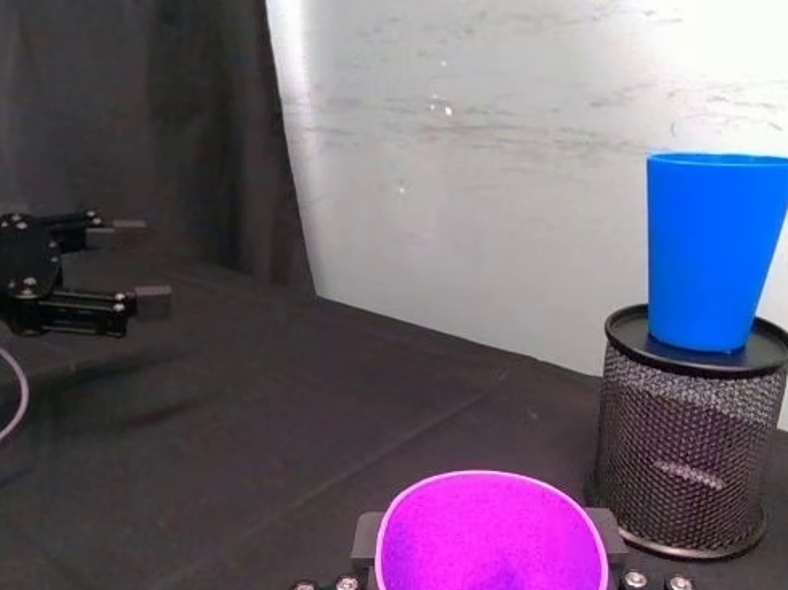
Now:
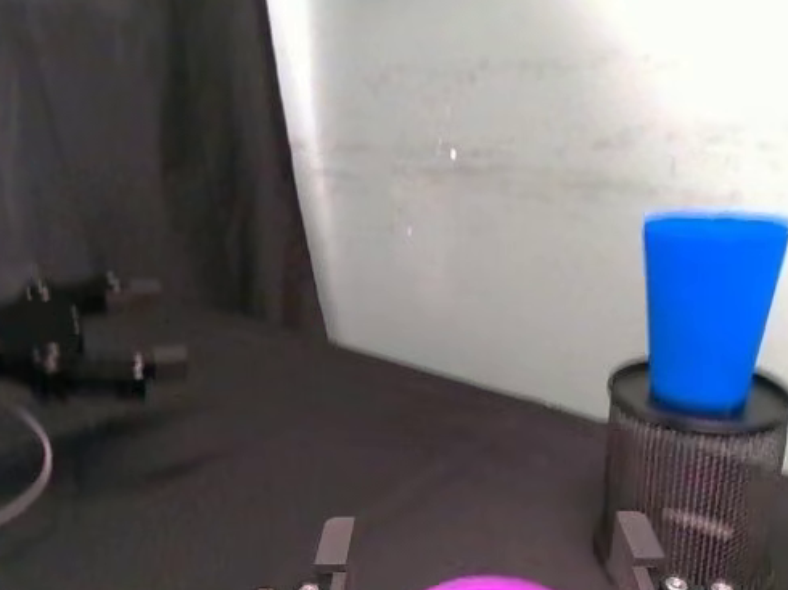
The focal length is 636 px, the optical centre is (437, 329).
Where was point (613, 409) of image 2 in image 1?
[610, 353]
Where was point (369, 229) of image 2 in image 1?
[360, 187]
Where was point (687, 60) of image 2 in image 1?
[692, 15]
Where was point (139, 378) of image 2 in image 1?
[119, 310]
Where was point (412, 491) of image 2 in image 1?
[401, 438]
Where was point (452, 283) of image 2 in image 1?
[444, 244]
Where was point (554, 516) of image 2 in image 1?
[544, 465]
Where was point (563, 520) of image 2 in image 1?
[554, 468]
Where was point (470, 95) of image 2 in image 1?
[467, 49]
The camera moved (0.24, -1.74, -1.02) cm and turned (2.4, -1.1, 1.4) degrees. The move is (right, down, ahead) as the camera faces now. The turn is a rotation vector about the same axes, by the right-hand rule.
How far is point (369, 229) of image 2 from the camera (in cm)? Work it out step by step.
In image 1: (360, 187)
Lens distortion: small
Corrected for the turn = (360, 187) rotated by (-2.4, 1.1, -1.4) degrees = (370, 217)
Shift in y = 217 - 229 = -12 px
Pixels from centre = 217 - 329 = -112 px
Depth = (focal length × move down - pixels from centre × move ahead) / shift = (636 × (-1.74) - (-112) × (-1.02)) / (-12) = (-1106.64 - 114.24) / (-12) = -1220.88 / (-12) = 101.7 cm
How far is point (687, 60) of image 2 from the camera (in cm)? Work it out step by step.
In image 1: (692, 15)
Lens distortion: small
Corrected for the turn = (692, 15) rotated by (-2.4, 1.1, -1.4) degrees = (694, 39)
Shift in y = 39 - 60 = -21 px
Pixels from centre = 39 - 329 = -290 px
Depth = (focal length × move down - pixels from centre × move ahead) / shift = (636 × (-1.74) - (-290) × (-1.02)) / (-21) = (-1106.64 - 295.8) / (-21) = -1402.44 / (-21) = 66.8 cm
